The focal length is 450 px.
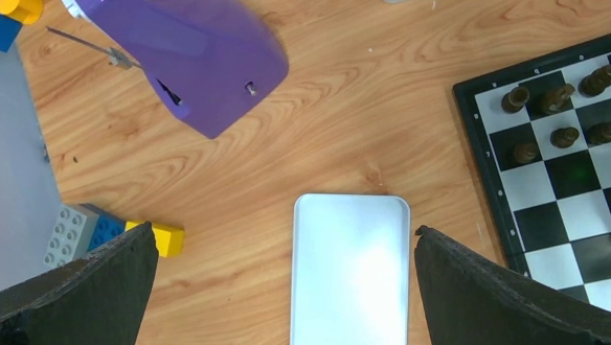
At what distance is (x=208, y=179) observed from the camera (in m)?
0.438

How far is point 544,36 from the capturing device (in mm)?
371

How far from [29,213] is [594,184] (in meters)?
0.533

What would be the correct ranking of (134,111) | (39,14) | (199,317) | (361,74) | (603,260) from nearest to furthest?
(603,260), (361,74), (199,317), (134,111), (39,14)

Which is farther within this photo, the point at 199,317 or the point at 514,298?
the point at 199,317

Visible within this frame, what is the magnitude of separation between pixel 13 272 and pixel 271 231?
265 mm

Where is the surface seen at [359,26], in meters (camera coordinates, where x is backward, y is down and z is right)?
(-0.410, -0.130, 0.048)

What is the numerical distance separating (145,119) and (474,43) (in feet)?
1.045

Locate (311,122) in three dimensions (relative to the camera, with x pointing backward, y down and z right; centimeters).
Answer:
(-41.6, -4.5, 0.5)

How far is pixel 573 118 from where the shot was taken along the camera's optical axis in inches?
13.68

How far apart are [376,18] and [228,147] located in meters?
0.180

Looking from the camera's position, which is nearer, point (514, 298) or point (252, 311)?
point (514, 298)

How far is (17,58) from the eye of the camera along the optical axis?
0.538m

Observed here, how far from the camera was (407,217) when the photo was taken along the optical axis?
0.383 m

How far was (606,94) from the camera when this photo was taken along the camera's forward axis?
13.50 inches

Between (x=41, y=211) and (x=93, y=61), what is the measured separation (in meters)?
0.177

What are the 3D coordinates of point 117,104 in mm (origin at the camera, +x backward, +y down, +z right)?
(-469, -72, -198)

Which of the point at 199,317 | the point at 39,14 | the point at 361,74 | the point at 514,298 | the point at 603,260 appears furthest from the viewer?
the point at 39,14

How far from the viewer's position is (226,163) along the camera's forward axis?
0.434m

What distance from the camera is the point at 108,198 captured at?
0.466 m

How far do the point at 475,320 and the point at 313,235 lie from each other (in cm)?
30.4

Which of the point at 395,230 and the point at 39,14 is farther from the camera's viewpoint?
the point at 39,14

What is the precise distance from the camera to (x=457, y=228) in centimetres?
37.9
